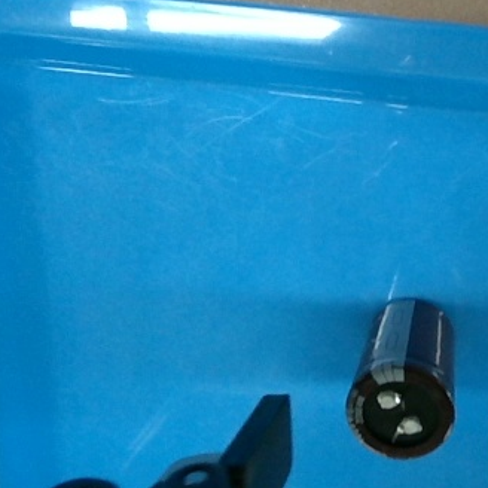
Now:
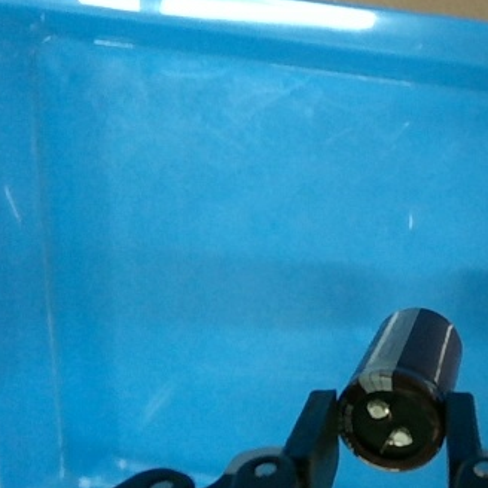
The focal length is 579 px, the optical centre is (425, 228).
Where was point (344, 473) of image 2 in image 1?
out of view
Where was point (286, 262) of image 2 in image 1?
[257, 320]
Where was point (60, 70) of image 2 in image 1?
out of view
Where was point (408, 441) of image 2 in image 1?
moved
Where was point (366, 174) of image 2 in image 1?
[349, 215]
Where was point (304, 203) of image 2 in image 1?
[275, 250]
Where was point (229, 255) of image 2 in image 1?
[190, 312]
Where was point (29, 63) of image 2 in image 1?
out of view
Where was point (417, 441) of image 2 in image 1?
moved
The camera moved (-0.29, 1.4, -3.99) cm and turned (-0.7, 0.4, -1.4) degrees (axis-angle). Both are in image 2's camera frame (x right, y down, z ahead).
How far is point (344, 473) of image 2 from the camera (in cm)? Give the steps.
Match in image 1: out of view, so can't triangulate
Depth by eye ≈ 27.4 cm
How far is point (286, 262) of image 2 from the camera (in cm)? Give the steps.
Match in image 1: (257, 320)
Lens distortion: small
With the camera's turn undone = (257, 320) rotated by (0.7, -0.4, 1.4) degrees = (251, 309)
Disparity in y = 309 - 262 = 47 px
Pixels from centre = 309 - 228 = 81 px
Depth = (focal length · move down - pixels from centre · move ahead) / disparity = (579 · 1.4 - 81 · (-3.99)) / 47 = (810.6 - (-323.19)) / 47 = 1133.79 / 47 = 24.1 cm
